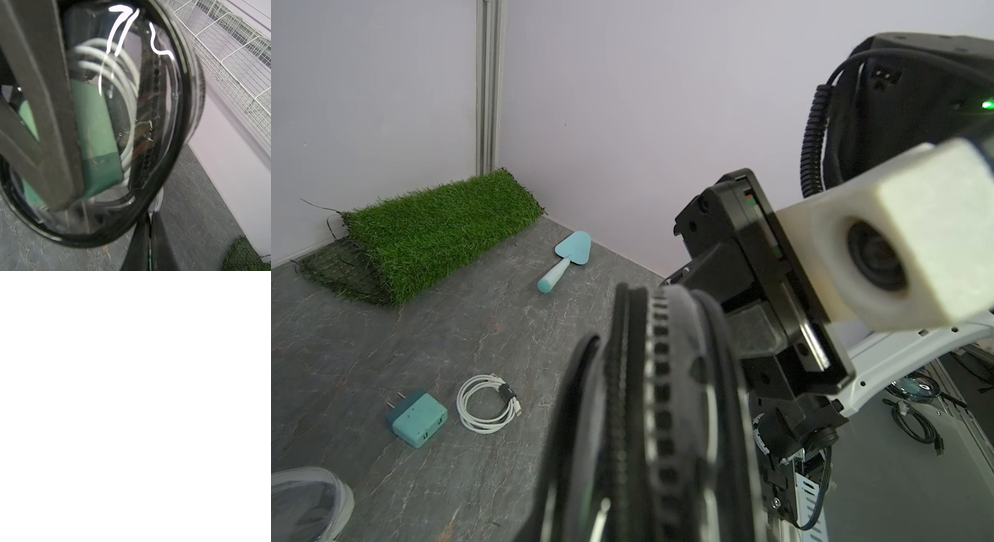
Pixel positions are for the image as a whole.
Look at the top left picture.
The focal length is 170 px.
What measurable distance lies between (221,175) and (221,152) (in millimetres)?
72

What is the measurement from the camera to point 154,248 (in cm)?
6.9

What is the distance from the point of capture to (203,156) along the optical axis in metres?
0.637

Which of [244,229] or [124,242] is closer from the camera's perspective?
[124,242]

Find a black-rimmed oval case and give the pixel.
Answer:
(176, 115)

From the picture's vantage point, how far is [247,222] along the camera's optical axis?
51.7 centimetres

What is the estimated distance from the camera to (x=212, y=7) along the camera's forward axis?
0.536 meters

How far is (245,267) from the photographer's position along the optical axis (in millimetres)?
436

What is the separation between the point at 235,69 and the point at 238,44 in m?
0.072

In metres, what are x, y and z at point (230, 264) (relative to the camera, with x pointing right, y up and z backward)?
(0.247, -0.310, -0.439)

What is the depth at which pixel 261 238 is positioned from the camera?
485mm

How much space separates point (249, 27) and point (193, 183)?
470mm

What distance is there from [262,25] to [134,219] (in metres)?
0.594

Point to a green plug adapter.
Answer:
(99, 136)

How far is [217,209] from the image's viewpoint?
533 millimetres

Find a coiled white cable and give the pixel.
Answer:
[114,65]

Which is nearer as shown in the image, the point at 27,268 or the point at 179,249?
the point at 27,268

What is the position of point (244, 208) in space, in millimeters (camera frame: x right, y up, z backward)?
(345, -214, -526)

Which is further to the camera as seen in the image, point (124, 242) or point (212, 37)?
point (212, 37)

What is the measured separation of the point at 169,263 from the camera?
6.2cm
